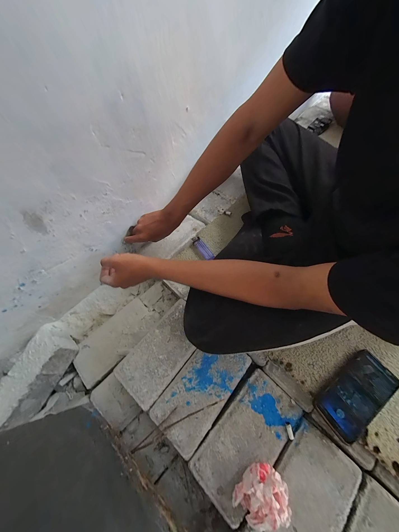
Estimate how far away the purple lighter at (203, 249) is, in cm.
49.8
